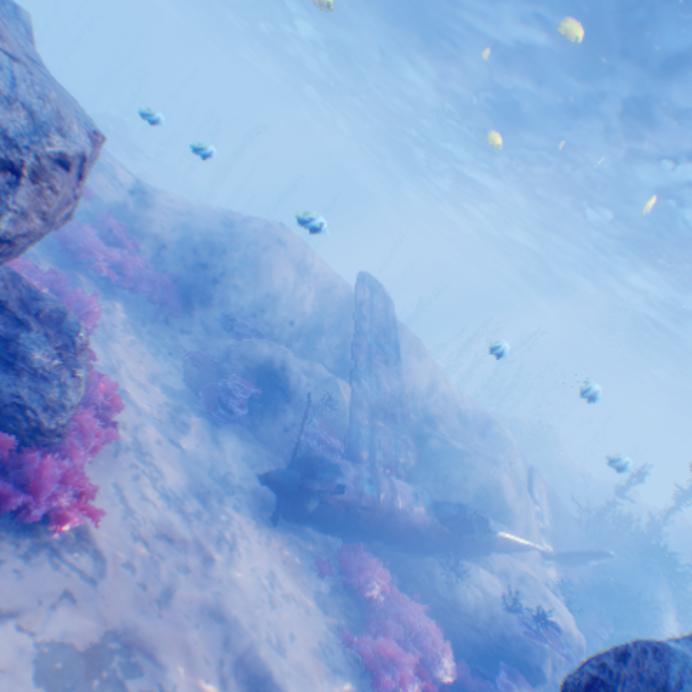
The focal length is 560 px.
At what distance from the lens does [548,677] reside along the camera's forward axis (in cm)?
1050

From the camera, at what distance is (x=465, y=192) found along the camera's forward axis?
3963 centimetres

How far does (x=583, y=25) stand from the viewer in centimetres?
1499

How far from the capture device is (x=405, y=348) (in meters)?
18.4

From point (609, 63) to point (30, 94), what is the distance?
15.6m

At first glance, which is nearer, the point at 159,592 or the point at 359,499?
the point at 159,592

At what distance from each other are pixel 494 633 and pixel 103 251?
38.0 feet

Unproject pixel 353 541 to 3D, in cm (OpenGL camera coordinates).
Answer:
(18, -393, -1101)

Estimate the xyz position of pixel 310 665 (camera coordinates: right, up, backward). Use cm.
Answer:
(-48, -441, -758)

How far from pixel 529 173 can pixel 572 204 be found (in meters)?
2.63

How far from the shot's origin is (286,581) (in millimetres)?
8934

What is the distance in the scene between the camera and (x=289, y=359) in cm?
1411

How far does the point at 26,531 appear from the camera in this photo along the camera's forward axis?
5.62 m

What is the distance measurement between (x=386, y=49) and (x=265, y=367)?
20130mm

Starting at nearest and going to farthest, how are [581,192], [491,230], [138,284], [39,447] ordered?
[39,447]
[138,284]
[581,192]
[491,230]

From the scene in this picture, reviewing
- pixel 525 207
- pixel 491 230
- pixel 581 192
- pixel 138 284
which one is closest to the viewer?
pixel 138 284

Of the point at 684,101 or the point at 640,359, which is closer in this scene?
the point at 684,101

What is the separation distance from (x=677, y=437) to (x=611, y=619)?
6716 cm

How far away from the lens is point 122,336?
12.1 metres

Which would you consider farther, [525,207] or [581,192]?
[525,207]

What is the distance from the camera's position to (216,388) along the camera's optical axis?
42.4 feet

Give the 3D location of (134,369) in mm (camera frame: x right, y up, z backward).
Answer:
(-4263, -501, -11480)

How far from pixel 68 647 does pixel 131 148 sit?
38021 millimetres
